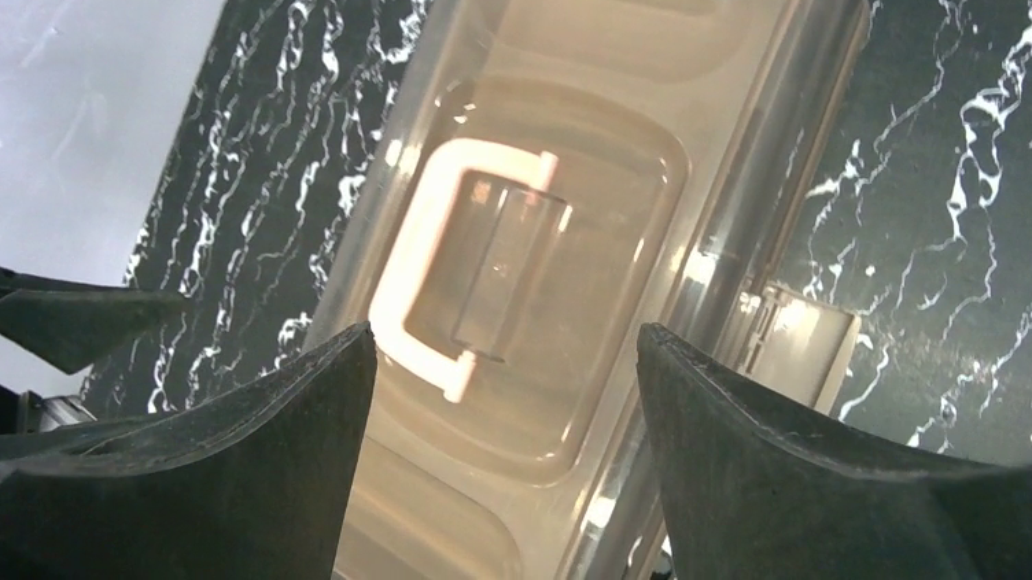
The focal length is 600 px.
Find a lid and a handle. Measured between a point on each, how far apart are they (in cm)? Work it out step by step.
Lid: at (620, 73), depth ~ 26.2 cm
Handle: at (464, 155), depth ~ 28.2 cm
Gap in the image plane ~ 7.8 cm
Depth gap = 28.2 - 26.2 = 2.0 cm
Distance = sqrt(gap in the image plane**2 + depth gap**2) = sqrt(7.8**2 + 2.0**2) = 8.1 cm
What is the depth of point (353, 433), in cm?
12.7
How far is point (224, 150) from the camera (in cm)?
64.2
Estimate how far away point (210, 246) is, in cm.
63.4
